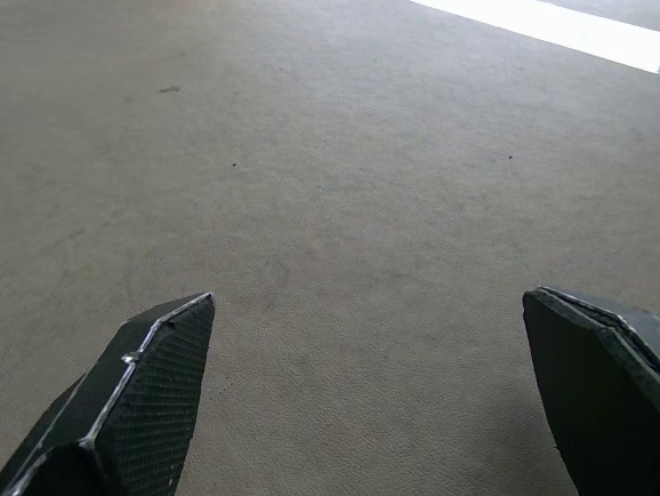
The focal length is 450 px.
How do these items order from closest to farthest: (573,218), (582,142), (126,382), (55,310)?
(126,382) → (55,310) → (573,218) → (582,142)

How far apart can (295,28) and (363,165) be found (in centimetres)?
14.0

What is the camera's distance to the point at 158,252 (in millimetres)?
134

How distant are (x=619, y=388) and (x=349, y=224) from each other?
8.8 centimetres

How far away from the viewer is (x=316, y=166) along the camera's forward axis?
6.41 inches

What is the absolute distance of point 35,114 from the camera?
19.4 centimetres

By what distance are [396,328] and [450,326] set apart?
0.01 metres

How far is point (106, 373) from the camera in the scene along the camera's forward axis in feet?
0.21

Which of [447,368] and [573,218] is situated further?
[573,218]

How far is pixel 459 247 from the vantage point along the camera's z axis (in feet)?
0.44

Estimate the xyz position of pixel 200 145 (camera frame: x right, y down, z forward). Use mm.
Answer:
(-50, -39, 174)

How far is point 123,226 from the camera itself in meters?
0.14

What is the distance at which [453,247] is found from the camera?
133 mm

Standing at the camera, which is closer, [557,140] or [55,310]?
[55,310]

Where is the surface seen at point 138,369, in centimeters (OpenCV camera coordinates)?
(-2.8, 1.8, 6.6)

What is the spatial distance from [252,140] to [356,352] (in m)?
0.10

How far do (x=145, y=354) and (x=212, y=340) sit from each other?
44 millimetres

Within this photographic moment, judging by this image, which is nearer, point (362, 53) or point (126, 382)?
point (126, 382)

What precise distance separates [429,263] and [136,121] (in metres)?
0.14

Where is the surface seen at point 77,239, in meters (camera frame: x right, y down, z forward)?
(-0.078, -0.003, 0.139)

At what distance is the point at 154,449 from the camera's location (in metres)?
0.07

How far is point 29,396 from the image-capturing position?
102 mm

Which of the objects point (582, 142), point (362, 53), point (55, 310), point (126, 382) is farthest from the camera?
point (362, 53)
